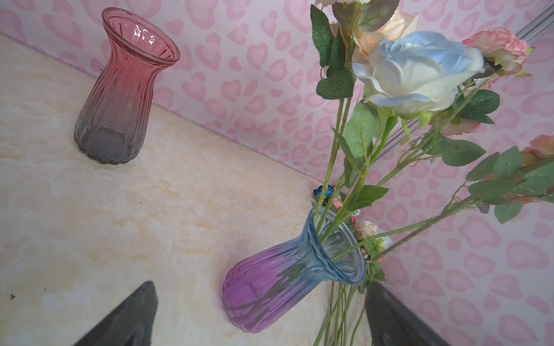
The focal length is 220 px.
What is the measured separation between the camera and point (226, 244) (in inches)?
17.68

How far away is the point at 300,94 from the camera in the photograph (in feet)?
2.225

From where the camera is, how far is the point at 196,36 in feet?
1.618

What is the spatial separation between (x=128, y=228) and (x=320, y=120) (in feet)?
2.065

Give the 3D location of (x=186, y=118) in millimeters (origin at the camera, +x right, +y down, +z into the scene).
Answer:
(-268, -149, 624)

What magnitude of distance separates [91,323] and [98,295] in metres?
0.028

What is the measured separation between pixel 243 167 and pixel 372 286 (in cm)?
57.0

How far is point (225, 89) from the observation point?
1.969 feet

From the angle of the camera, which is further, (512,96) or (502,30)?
(512,96)

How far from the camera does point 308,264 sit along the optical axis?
28.6 centimetres

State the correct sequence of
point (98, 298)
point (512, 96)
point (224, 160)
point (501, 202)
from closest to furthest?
point (98, 298) → point (501, 202) → point (224, 160) → point (512, 96)

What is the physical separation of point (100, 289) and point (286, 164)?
2.239 ft

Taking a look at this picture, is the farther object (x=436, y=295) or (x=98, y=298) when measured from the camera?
(x=436, y=295)

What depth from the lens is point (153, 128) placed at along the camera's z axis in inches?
19.40

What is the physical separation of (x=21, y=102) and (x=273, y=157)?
650 mm

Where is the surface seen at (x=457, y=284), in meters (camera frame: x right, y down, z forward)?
(0.517, 0.300, 0.696)

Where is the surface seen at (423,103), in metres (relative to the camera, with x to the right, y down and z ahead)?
(0.105, -0.048, 0.170)

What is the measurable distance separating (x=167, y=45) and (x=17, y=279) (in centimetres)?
33.4

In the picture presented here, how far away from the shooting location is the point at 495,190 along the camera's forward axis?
0.973ft

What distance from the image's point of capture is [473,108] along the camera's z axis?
13.40 inches

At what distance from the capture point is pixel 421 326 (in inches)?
2.85

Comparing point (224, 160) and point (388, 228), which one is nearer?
point (224, 160)

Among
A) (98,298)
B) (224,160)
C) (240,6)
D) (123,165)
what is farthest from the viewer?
(224,160)
